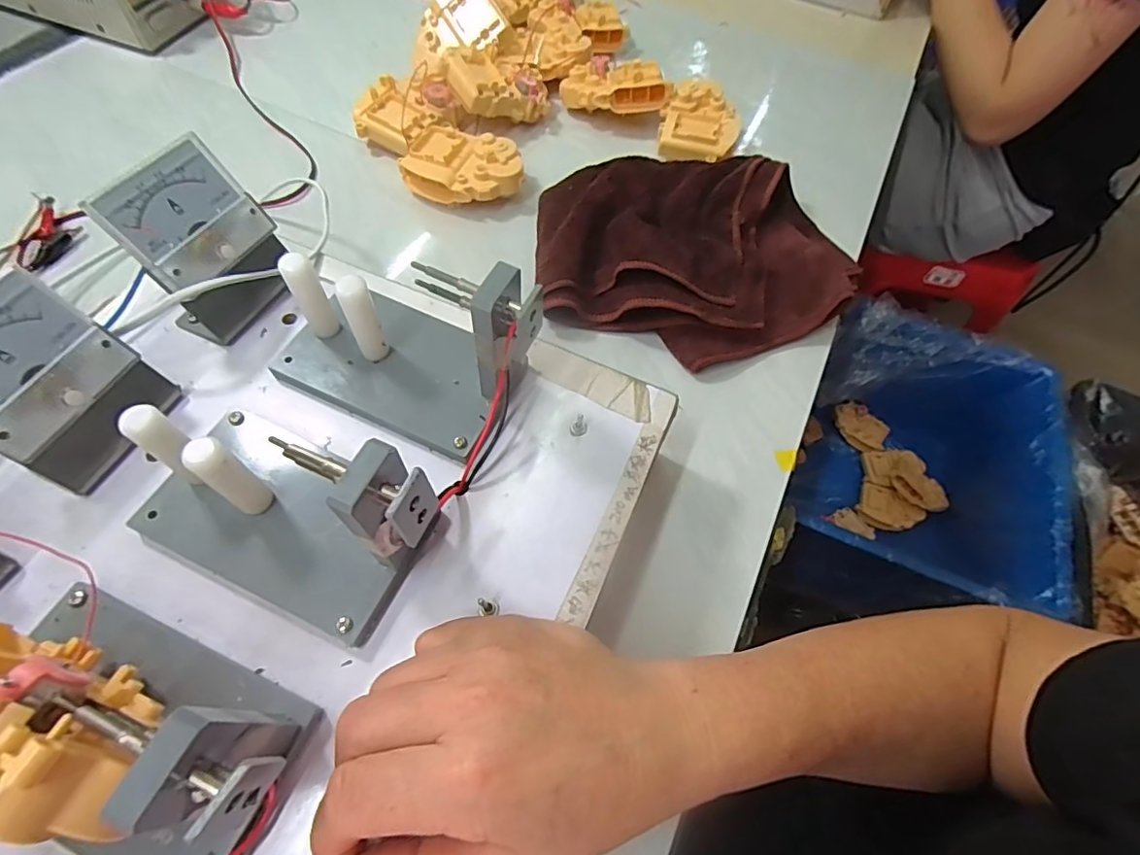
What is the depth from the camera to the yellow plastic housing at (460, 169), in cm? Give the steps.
Edges: (399, 159), (523, 178)
Actual size across the line of sight ≈ 10.8 cm
Apparent size = sqrt((523 - 399)^2 + (178 - 159)^2) = 125 px
Focal length ≈ 550 px
Distance = focal length * actual size / apparent size = 550 * 10.8 / 125 = 47.5 cm
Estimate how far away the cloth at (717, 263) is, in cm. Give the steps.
Edges: (536, 263), (858, 265)
Actual size across the line of sight ≈ 25.0 cm
Apparent size = sqrt((858 - 536)^2 + (265 - 263)^2) = 322 px
Distance = focal length * actual size / apparent size = 550 * 25.0 / 322 = 42.7 cm
